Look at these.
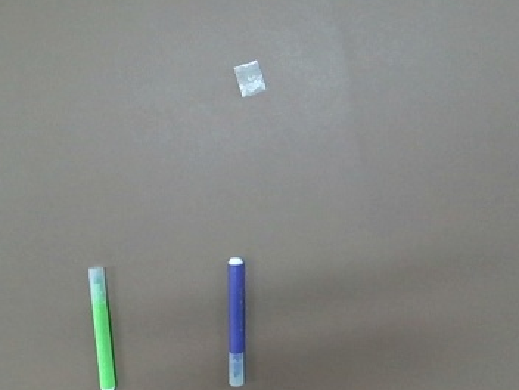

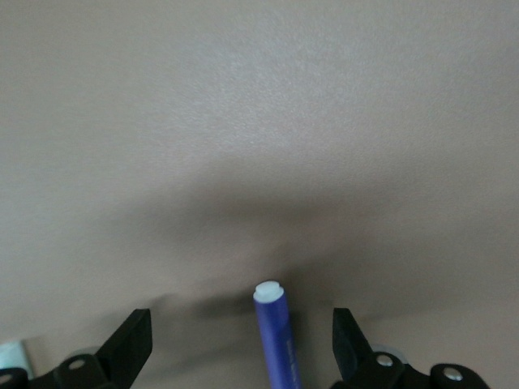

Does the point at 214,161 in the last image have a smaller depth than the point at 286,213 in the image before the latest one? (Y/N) Y
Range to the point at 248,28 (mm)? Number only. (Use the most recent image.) 143
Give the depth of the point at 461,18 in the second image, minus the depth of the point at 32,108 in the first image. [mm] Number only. -439
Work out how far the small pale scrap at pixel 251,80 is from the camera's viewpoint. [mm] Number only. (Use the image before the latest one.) 565
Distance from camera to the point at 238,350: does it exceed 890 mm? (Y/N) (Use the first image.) N
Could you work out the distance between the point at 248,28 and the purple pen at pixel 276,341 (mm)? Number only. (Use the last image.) 147
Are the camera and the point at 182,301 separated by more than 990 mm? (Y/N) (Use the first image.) N
